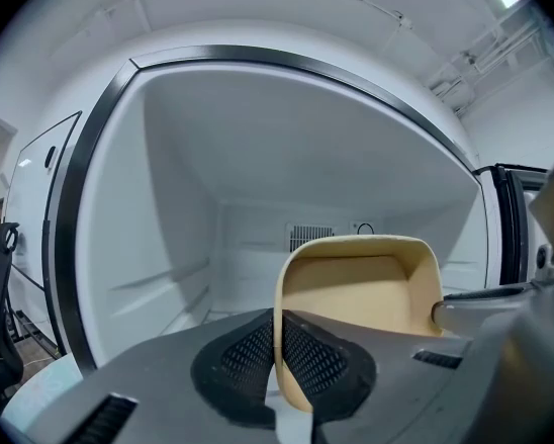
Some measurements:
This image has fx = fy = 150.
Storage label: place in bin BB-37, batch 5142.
Which is at less depth: pixel <242, 214> or pixel <192, 294>?
pixel <192, 294>
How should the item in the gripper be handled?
Grip its rim firmly and keep it level.
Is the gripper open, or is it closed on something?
The gripper is closed on the edge of a beige container.
What's the distance from my viewpoint to the beige rectangular plastic container @ <358, 281>?
approx. 133 mm
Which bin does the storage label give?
The label gives bin BB-37.
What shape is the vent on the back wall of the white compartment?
The vent is rectangular, with slats across it.
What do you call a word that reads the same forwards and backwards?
It is called a palindrome.
